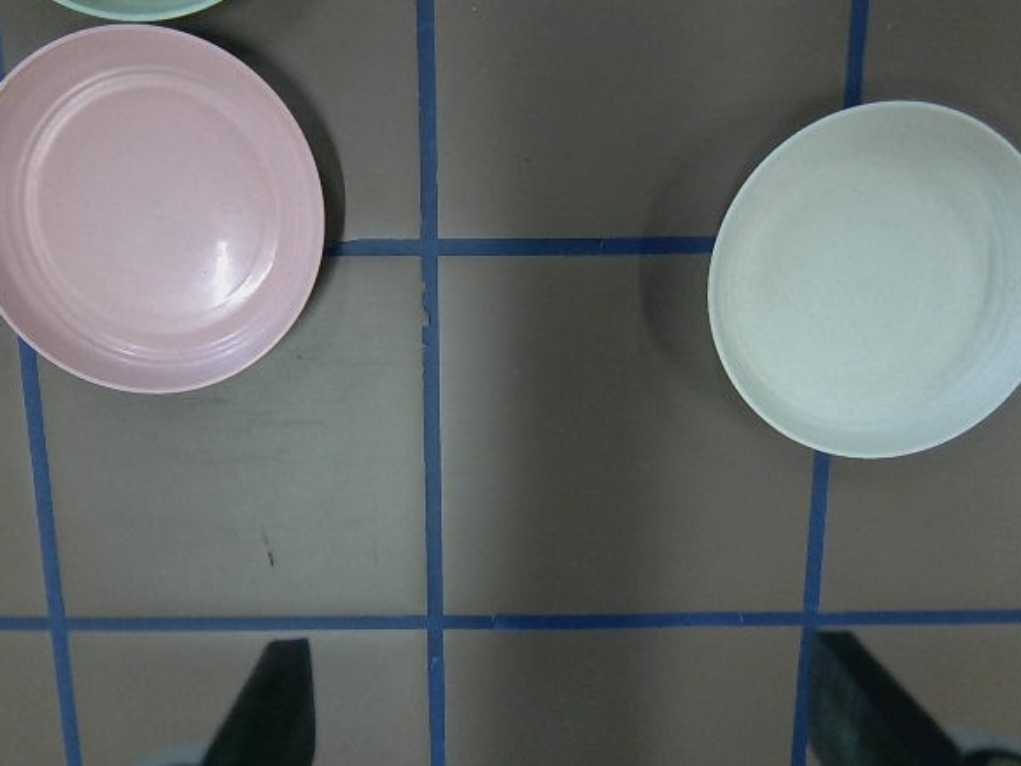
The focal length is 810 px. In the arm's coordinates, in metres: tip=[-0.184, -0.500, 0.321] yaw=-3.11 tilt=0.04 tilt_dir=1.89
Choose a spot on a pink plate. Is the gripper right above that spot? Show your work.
Pink plate: at (142, 200)
Going straight down, the gripper lands at: (508, 371)
Gap right in the picture ≈ -0.210 m
Gap up in the picture ≈ 0.107 m
Picture right, in the arm's axes = (cos(yaw), sin(yaw)) = (cos(-3.11), sin(-3.11)) = (-1.000, -0.032)
Picture up, in the arm's axes = (-sin(yaw), cos(yaw)) = (0.032, -1.000)
Move = gap right × picture right + gap up × picture up = -0.210 × (-1.000, -0.032) + 0.107 × (0.032, -1.000) = (0.213, -0.100) m
Target = tip + move = (-0.184, -0.500) + (0.213, -0.100) = (0.029, -0.600) m
Distance to move = √(0.213² + (-0.100)²) = 0.235 m
Lined up (within 0.02 m)? 0.235 ≥ 0.02, so no
